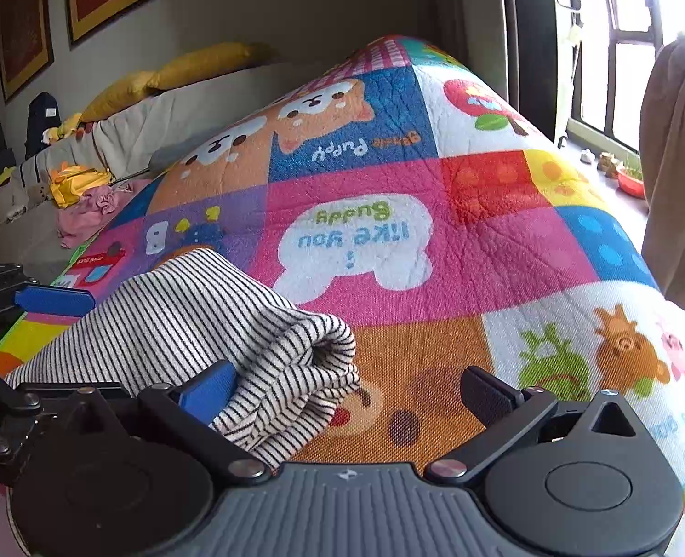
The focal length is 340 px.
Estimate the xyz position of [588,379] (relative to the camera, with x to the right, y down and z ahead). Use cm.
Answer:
(14.3, 5.8, 15.7)

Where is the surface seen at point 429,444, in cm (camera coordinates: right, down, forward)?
(4.6, 8.7, 16.2)

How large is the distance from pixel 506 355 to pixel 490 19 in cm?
59.5

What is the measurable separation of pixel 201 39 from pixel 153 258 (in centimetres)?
121.2

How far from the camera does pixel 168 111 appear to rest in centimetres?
104.2

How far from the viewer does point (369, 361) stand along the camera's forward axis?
215 mm

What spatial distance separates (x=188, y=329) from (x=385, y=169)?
10.65 inches

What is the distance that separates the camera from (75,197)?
39.71 inches

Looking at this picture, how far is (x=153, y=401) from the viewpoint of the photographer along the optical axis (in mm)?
82

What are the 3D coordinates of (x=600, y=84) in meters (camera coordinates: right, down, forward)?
(2.236, -1.718, 1.996)

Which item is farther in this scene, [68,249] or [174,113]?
[174,113]

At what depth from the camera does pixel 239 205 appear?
0.38 m

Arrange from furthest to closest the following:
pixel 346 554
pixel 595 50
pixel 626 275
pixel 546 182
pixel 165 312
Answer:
1. pixel 595 50
2. pixel 546 182
3. pixel 626 275
4. pixel 165 312
5. pixel 346 554

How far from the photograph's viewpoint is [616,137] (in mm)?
2025

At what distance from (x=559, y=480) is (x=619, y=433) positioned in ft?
0.13

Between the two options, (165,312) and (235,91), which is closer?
(165,312)

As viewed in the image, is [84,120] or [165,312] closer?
[165,312]

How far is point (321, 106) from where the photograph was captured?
41.2 centimetres

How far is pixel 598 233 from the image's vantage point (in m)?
0.23

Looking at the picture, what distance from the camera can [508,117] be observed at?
1.116 ft

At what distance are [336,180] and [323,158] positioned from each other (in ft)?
0.12

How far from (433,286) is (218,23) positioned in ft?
4.57

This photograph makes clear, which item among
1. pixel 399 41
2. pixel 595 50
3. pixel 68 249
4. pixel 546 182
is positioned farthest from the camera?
pixel 595 50
